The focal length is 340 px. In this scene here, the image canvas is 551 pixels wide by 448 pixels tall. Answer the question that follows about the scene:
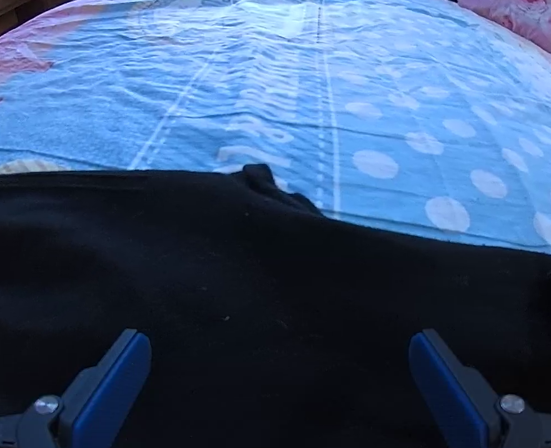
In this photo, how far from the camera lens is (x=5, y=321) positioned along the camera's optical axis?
0.336ft

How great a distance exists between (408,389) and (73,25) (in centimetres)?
60.0

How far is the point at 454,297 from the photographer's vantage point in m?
0.132

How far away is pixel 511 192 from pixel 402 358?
0.542 ft

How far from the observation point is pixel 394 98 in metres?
0.276

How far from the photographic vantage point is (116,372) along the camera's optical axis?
0.080 m

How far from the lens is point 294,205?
15.9 centimetres

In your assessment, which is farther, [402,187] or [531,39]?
[531,39]

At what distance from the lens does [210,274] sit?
13.2 cm

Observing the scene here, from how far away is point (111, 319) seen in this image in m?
0.113

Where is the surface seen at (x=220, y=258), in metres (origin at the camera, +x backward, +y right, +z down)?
(-0.138, -0.023, 0.014)

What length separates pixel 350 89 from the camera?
11.02 inches

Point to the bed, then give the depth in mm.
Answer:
[287, 81], 278 mm

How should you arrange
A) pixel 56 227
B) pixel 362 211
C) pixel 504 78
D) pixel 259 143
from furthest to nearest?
pixel 504 78 → pixel 259 143 → pixel 362 211 → pixel 56 227

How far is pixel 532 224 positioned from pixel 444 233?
7.9cm

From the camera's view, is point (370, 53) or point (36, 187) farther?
point (370, 53)

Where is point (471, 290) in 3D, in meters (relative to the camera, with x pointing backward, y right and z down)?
(-0.133, 0.088, 0.029)

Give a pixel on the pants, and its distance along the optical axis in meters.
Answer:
[231, 304], 0.125 meters

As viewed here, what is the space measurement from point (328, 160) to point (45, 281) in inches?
6.63
